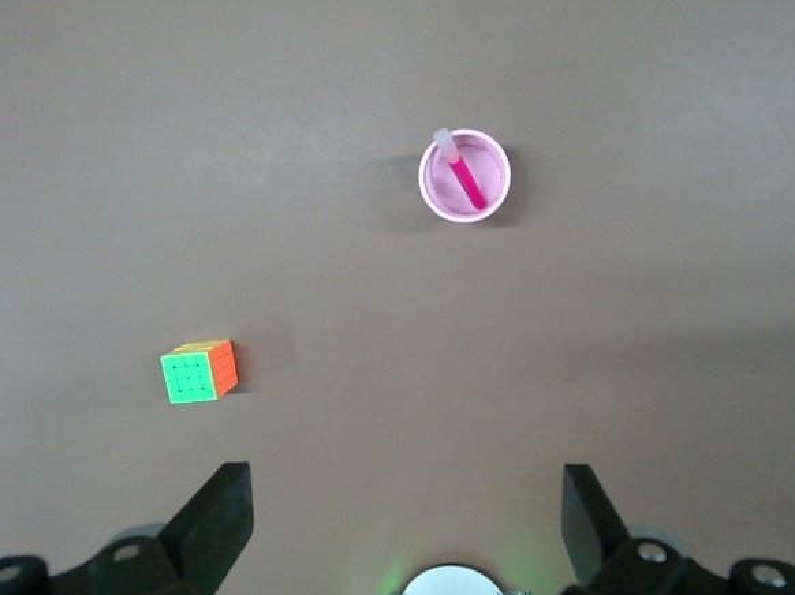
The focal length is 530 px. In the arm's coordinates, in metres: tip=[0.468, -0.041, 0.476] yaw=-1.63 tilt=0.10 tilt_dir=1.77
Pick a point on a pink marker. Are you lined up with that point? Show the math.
Pink marker: pixel (447, 148)
Spot straight below the gripper: (471, 304)
Gap right in the picture ~ -0.017 m
Gap up in the picture ~ 0.166 m
Picture right, in the arm's axes = (cos(yaw), sin(yaw)) = (cos(-1.63), sin(-1.63)) = (-0.059, -0.998)
Picture up, in the arm's axes = (-sin(yaw), cos(yaw)) = (0.998, -0.059)
Move = gap right * picture right + gap up * picture up = -0.017 * (-0.059, -0.998) + 0.166 * (0.998, -0.059) = (0.167, 0.007) m
Target = tip + move = (0.468, -0.041) + (0.167, 0.007) = (0.635, -0.034) m
Distance to move = sqrt(0.167**2 + 0.007**2) = 0.167 m
Lined up (within 0.02 m)? 0.167 >= 0.02, so no
